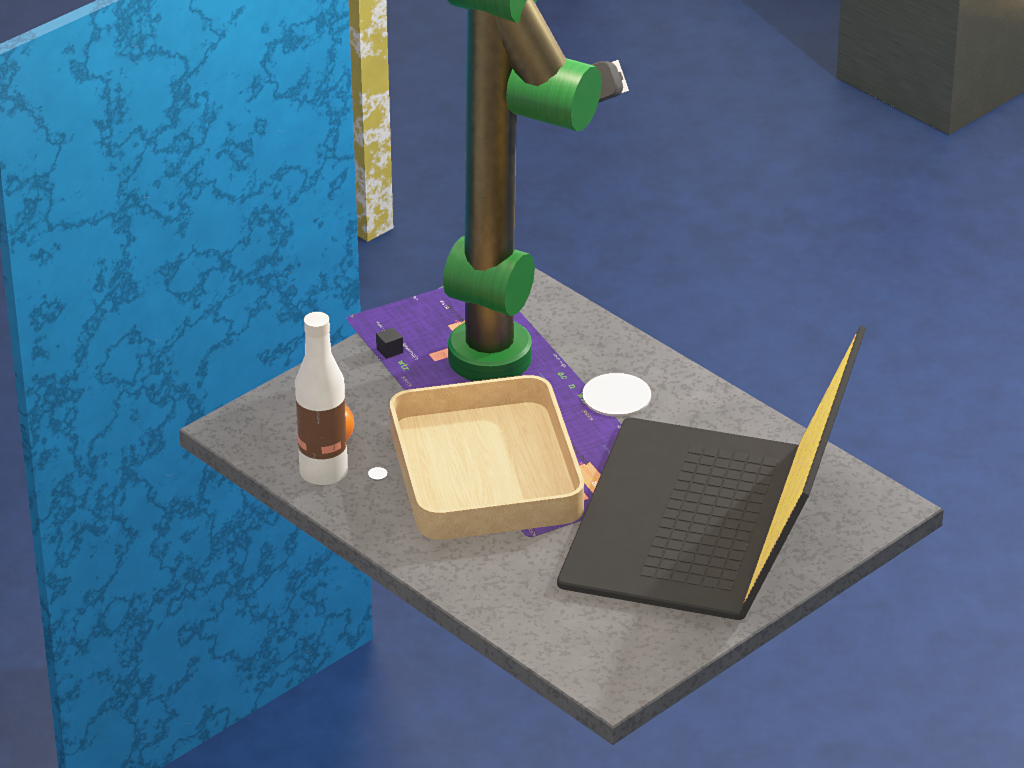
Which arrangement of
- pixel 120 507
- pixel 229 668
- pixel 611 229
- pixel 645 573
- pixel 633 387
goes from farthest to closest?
pixel 611 229 > pixel 229 668 > pixel 120 507 > pixel 633 387 > pixel 645 573

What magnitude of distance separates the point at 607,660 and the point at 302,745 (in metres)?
1.302

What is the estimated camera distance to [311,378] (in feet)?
14.147

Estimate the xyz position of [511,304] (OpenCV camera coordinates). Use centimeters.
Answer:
(-0.1, -10.1, 450.1)

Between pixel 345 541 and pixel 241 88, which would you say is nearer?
pixel 345 541

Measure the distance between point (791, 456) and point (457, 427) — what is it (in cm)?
42.3

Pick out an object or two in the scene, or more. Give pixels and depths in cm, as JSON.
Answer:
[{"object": "coaster", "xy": [616, 394], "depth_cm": 453.8}, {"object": "cube", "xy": [389, 343], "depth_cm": 459.7}]

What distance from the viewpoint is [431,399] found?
4.495 m

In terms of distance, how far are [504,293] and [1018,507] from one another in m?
1.591

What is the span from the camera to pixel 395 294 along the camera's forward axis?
6.283m

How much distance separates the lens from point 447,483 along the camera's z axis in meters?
4.395

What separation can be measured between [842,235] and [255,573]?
1614mm

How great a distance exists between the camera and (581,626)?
13.719 feet

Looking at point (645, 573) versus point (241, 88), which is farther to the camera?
point (241, 88)

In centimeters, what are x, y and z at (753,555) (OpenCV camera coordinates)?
(29.0, 20.6, 426.5)

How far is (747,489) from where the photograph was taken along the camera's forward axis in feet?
14.323

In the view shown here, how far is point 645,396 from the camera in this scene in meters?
4.534

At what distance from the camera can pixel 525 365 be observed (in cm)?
457.4
